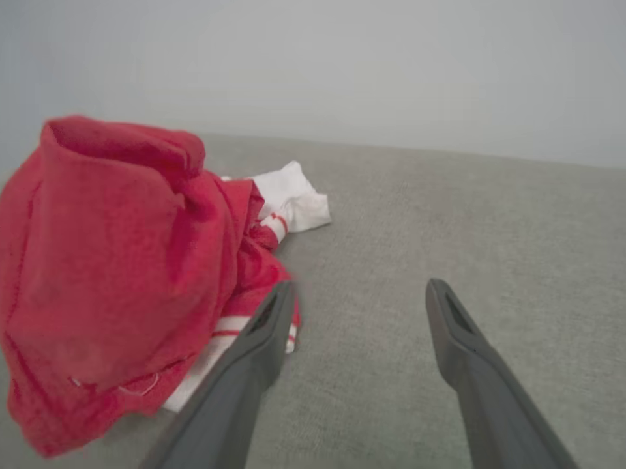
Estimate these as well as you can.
the depth at pixel (35, 43) in metres? Format: JSON

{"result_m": 0.712}

the depth at pixel (101, 241) in metres? Format: JSON

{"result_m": 0.138}

the depth at pixel (158, 148) in metres? Format: JSON

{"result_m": 0.162}

the depth at pixel (385, 413) in metres? Format: JSON

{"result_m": 0.167}

the depth at pixel (351, 34) in metres? Format: JSON

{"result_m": 0.471}

the depth at pixel (540, 148) in metres? Format: JSON

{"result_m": 0.466}

